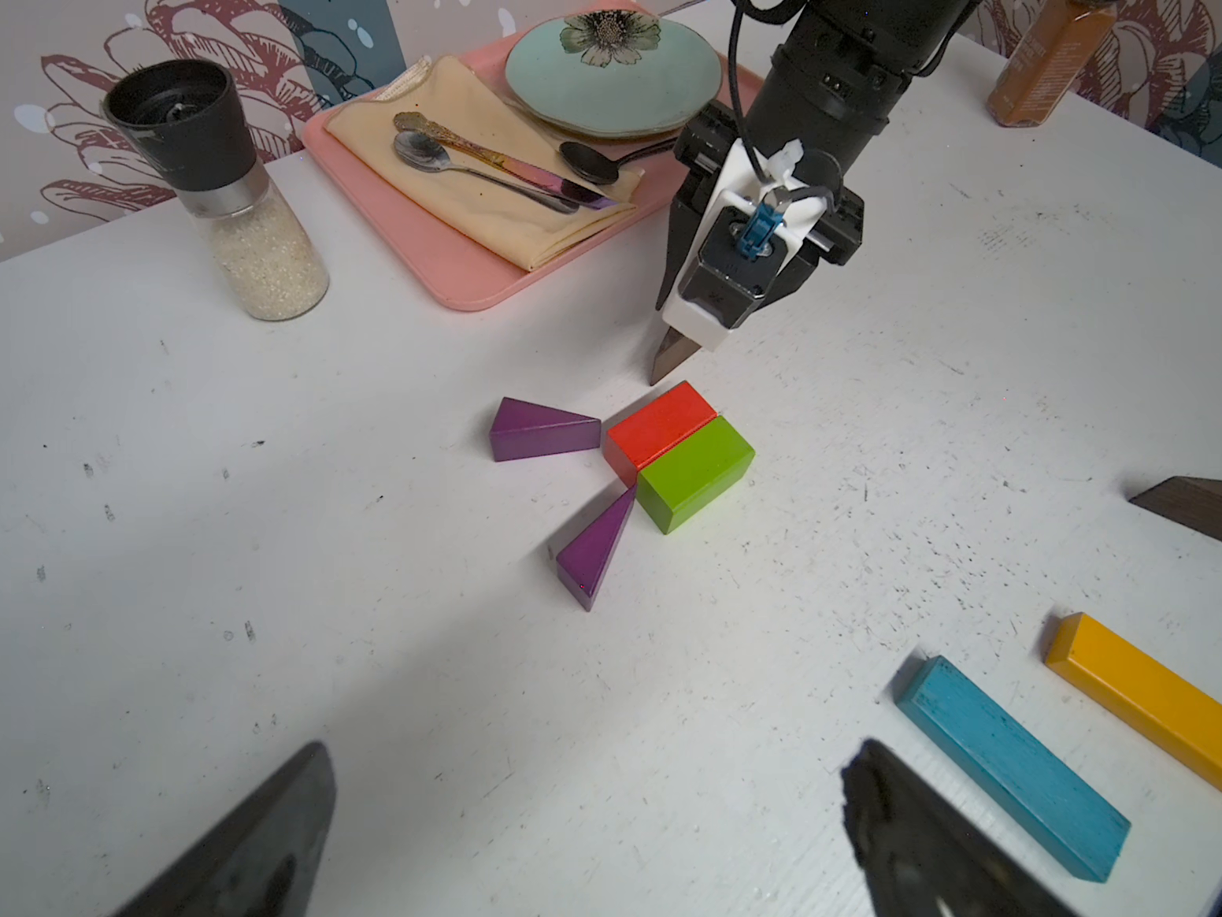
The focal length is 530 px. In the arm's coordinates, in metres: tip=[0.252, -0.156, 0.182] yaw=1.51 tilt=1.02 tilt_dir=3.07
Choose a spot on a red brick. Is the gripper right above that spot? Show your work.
Red brick: at (661, 425)
Where the gripper would land: (581, 793)
Error right in the picture ≈ 0.046 m
Error up in the picture ≈ 0.168 m
Picture right, in the arm's axes = (cos(yaw), sin(yaw)) = (cos(1.51), sin(1.51)) = (0.061, 0.998)
Picture up, in the arm's axes = (-sin(yaw), cos(yaw)) = (-0.998, 0.061)
Move = error right × picture right + error up × picture up = 0.046 × (0.061, 0.998) + 0.168 × (-0.998, 0.061) = (-0.165, 0.056) m
Target = tip + move = (0.252, -0.156) + (-0.165, 0.056) = (0.087, -0.100) m
Length of the move = √((-0.165)² + 0.056²) = 0.174 m
Lined up (within 0.02 m)? 0.174 ≥ 0.02, so no
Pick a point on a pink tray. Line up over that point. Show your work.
Pink tray: at (472, 282)
Where the gripper would land: (581, 793)
Error right in the picture ≈ -0.079 m
Error up in the picture ≈ 0.301 m
Picture right, in the arm's axes = (cos(yaw), sin(yaw)) = (cos(1.51), sin(1.51)) = (0.061, 0.998)
Picture up, in the arm's axes = (-sin(yaw), cos(yaw)) = (-0.998, 0.061)
Move = error right × picture right + error up × picture up = -0.079 × (0.061, 0.998) + 0.301 × (-0.998, 0.061) = (-0.305, -0.060) m
Target = tip + move = (0.252, -0.156) + (-0.305, -0.060) = (-0.053, -0.216) m
Length of the move = √((-0.305)² + (-0.060)²) = 0.311 m
Already lined up (within 0.02 m)? 0.311 ≥ 0.02, so no
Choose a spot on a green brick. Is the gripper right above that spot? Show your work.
Green brick: at (694, 473)
Where the gripper would land: (581, 793)
Error right in the picture ≈ 0.061 m
Error up in the picture ≈ 0.138 m
Picture right, in the arm's axes = (cos(yaw), sin(yaw)) = (cos(1.51), sin(1.51)) = (0.061, 0.998)
Picture up, in the arm's axes = (-sin(yaw), cos(yaw)) = (-0.998, 0.061)
Move = error right × picture right + error up × picture up = 0.061 × (0.061, 0.998) + 0.138 × (-0.998, 0.061) = (-0.134, 0.069) m
Target = tip + move = (0.252, -0.156) + (-0.134, 0.069) = (0.118, -0.087) m
Length of the move = √((-0.134)² + 0.069²) = 0.151 m
Lined up (within 0.02 m)? 0.151 ≥ 0.02, so no
